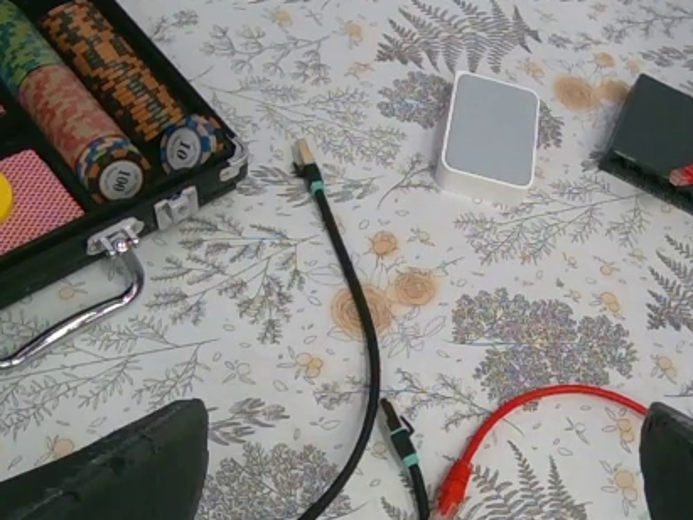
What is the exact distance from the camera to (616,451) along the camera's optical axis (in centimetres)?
44.0

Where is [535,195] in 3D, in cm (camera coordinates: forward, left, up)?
(54.7, -14.5, 4.9)

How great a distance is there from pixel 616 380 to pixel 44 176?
15.26 inches

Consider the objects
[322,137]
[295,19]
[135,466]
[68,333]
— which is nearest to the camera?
[135,466]

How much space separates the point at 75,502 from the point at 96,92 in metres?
0.45

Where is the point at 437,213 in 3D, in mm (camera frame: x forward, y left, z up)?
(524, -67, 33)

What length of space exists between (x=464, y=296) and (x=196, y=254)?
0.18 meters

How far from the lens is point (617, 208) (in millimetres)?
549

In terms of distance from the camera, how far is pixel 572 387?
1.498 ft

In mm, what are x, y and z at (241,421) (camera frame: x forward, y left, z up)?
(425, 60, -94)

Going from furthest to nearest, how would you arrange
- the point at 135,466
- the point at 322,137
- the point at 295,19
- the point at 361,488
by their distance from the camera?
the point at 295,19 → the point at 322,137 → the point at 361,488 → the point at 135,466

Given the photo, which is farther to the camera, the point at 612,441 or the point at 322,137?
the point at 322,137

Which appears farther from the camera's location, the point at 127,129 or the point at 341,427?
the point at 127,129

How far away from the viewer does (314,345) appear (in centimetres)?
45.7

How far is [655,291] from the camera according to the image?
0.51 m

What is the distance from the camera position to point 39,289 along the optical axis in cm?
45.4

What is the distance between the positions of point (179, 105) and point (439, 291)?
21.1 cm

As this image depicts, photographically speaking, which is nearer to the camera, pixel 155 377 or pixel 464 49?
pixel 155 377

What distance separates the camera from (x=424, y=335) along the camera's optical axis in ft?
1.54

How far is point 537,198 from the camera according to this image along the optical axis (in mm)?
544

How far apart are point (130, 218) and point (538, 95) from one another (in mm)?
345

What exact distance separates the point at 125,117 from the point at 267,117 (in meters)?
0.10

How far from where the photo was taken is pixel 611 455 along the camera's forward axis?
0.44 meters
